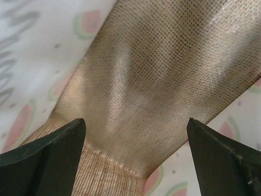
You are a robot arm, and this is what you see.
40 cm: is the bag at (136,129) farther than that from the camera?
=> nope
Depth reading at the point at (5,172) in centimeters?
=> 6 cm
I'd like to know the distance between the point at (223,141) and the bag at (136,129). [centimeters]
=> 9 cm
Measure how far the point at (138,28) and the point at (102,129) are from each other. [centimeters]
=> 10 cm
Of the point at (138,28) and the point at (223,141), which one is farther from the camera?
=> the point at (138,28)
